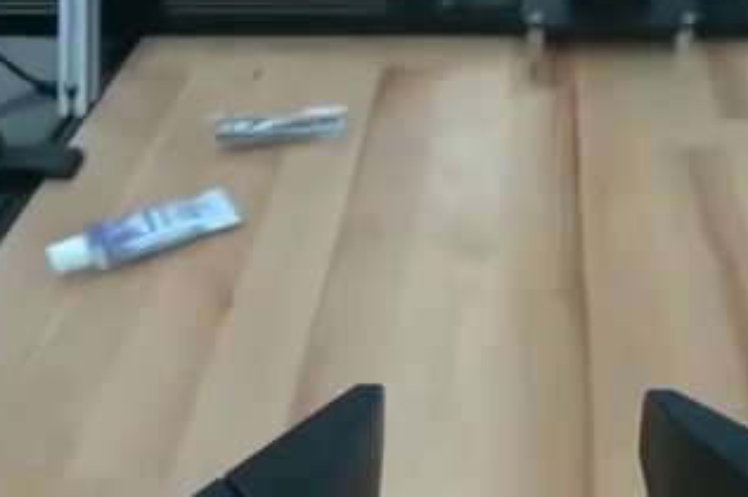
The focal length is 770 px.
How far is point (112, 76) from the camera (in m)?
0.56
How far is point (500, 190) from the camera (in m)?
0.45
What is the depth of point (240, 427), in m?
0.35
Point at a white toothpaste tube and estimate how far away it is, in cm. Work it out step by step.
Location: (121, 240)
Opposite edges: (48, 262), (234, 205)
Span in the image = sqrt((234 - 48)^2 + (262 - 205)^2) = 195 px
True span ≈ 10.2 cm
Distance from the camera = focal length * true span / span in the image = 770 * 10.2 / 195 = 40.3 cm
